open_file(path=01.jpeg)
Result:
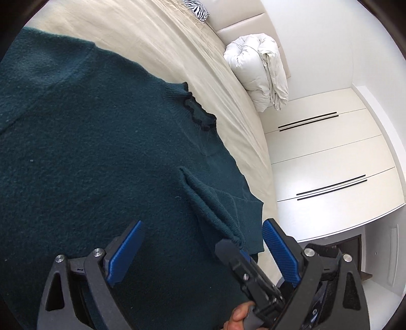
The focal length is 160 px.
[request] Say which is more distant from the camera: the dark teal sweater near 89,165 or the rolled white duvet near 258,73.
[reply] Ranking the dark teal sweater near 89,165 and the rolled white duvet near 258,73 by depth, the farther comes out as the rolled white duvet.
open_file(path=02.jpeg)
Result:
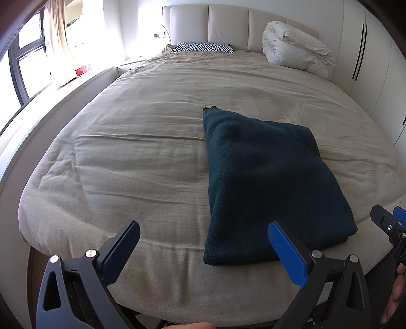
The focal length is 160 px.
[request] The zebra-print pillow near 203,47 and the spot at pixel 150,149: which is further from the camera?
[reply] Of the zebra-print pillow near 203,47 and the spot at pixel 150,149, the more distant from the viewpoint is the zebra-print pillow near 203,47.
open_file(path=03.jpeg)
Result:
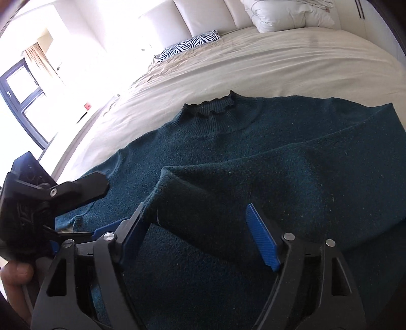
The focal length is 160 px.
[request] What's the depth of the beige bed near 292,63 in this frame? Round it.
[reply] The camera's distance to the beige bed near 292,63 comes out to 24 centimetres.
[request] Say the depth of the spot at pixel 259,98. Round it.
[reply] In this image, the depth of the spot at pixel 259,98 is roughly 21 centimetres.
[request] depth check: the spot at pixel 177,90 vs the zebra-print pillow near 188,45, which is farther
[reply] Depth comparison of the spot at pixel 177,90 and the zebra-print pillow near 188,45: the farther is the zebra-print pillow near 188,45.
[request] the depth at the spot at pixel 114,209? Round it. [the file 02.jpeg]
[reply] The distance from the camera to the spot at pixel 114,209 is 20 centimetres.
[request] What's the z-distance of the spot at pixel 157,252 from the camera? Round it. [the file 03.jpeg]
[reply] As far as I can tell, the spot at pixel 157,252 is 13 centimetres from the camera.
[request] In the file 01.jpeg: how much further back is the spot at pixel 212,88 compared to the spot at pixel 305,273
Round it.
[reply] From the viewpoint, the spot at pixel 212,88 is farther than the spot at pixel 305,273 by approximately 36 centimetres.
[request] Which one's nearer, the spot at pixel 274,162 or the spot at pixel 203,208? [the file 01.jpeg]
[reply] Of the spot at pixel 274,162 and the spot at pixel 203,208, the lower depth value goes to the spot at pixel 203,208.
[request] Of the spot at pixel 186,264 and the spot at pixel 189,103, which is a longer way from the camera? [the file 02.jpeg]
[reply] Of the spot at pixel 186,264 and the spot at pixel 189,103, the more remote from the camera is the spot at pixel 189,103.
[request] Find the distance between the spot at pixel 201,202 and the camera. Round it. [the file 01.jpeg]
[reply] The distance from the camera to the spot at pixel 201,202 is 18 centimetres.
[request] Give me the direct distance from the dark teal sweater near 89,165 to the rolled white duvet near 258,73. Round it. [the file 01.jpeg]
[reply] The dark teal sweater near 89,165 and the rolled white duvet near 258,73 are 117 centimetres apart.
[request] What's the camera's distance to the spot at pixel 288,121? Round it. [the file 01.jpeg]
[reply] The depth of the spot at pixel 288,121 is 178 centimetres.
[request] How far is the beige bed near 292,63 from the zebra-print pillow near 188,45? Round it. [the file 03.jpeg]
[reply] The distance separating the beige bed near 292,63 and the zebra-print pillow near 188,45 is roughly 116 centimetres.
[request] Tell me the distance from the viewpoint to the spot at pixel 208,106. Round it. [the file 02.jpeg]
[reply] The spot at pixel 208,106 has a depth from the camera of 38 centimetres.
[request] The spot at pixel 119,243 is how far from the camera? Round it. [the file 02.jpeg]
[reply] The spot at pixel 119,243 has a depth from the camera of 8 centimetres.
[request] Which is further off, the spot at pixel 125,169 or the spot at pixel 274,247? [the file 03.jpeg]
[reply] Depth comparison of the spot at pixel 125,169 and the spot at pixel 274,247: the farther is the spot at pixel 125,169.
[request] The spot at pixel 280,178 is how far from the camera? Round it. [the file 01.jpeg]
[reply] As far as I can tell, the spot at pixel 280,178 is 163 centimetres from the camera.
